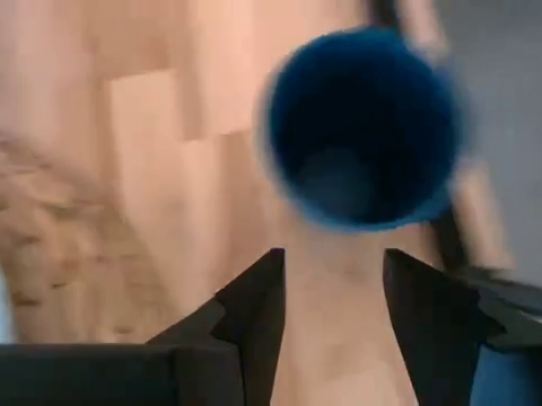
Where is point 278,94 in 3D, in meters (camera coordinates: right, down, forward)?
(0.003, -0.046, 0.155)

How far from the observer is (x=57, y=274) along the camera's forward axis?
0.22 metres

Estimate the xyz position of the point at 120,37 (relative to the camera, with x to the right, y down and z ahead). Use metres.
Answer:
(-0.100, -0.111, 0.257)

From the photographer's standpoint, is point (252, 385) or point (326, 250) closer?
point (252, 385)

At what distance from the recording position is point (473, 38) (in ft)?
3.63

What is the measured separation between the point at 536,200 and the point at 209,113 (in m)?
1.13

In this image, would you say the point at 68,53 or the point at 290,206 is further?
the point at 68,53

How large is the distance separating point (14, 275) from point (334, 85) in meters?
0.20

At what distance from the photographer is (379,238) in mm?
225

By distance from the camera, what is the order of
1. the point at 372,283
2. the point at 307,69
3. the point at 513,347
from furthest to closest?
the point at 372,283, the point at 307,69, the point at 513,347

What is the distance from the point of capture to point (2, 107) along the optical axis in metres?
0.25

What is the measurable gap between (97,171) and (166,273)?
0.08 m

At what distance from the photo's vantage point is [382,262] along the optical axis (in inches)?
8.73

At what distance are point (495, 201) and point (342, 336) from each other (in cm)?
101.4

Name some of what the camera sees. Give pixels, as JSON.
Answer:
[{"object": "cup", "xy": [357, 129]}]

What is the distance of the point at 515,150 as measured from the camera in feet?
3.42

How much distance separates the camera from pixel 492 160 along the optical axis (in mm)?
1039

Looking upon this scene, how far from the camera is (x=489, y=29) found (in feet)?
3.64
